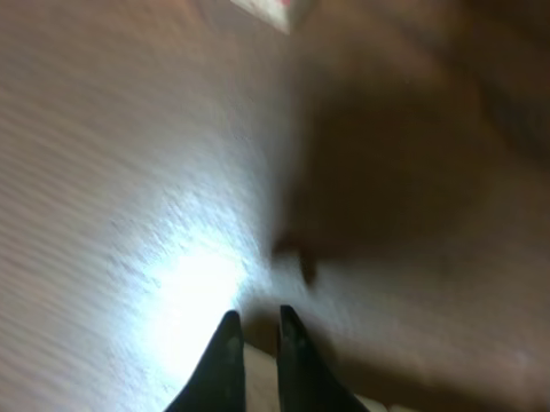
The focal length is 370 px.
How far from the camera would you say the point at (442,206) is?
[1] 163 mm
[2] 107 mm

[2]

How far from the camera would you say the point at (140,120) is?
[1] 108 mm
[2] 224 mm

[1]

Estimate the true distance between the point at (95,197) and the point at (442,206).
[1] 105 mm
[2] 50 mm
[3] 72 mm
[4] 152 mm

[1]

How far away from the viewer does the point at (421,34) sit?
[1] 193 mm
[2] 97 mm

[2]

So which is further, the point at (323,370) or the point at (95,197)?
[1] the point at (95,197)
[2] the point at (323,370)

[1]

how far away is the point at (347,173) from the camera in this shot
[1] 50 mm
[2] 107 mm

[2]

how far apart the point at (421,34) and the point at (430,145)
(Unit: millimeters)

29 mm

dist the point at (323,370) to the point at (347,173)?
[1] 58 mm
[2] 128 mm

[1]

